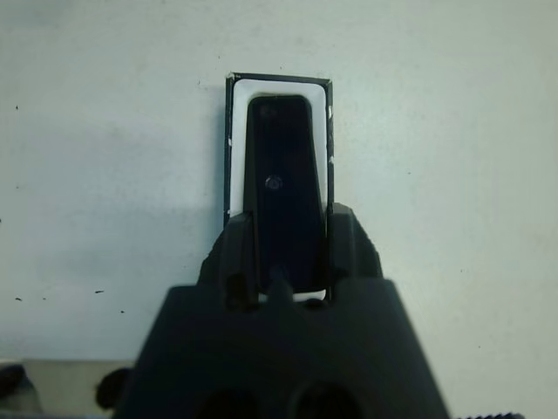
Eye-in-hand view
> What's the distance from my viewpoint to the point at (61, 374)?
About 0.120 m
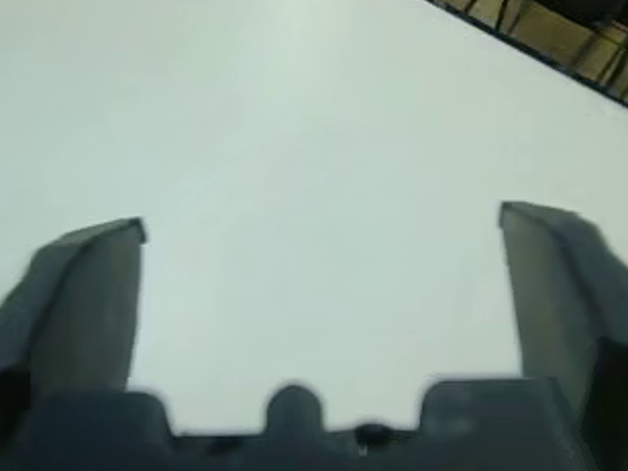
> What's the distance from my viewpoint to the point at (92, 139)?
About 0.311 m
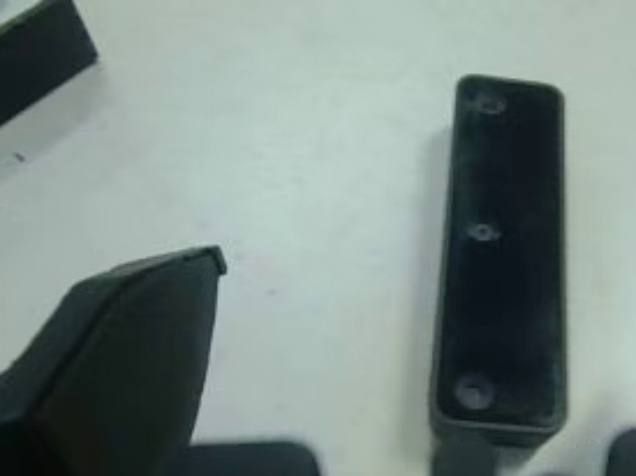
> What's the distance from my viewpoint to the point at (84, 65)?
About 0.194 m
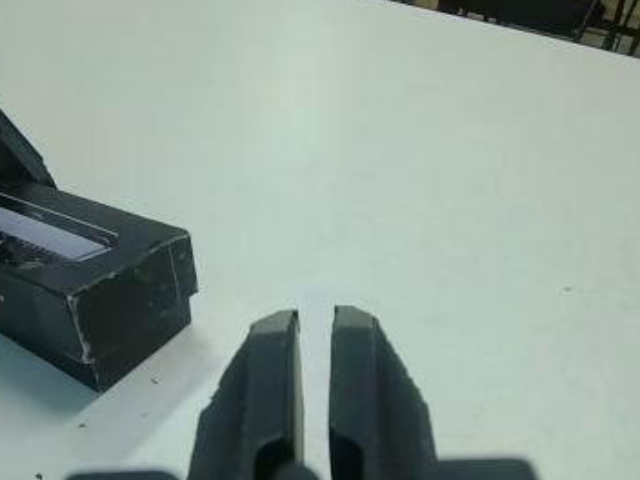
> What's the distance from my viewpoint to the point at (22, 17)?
About 0.529 m
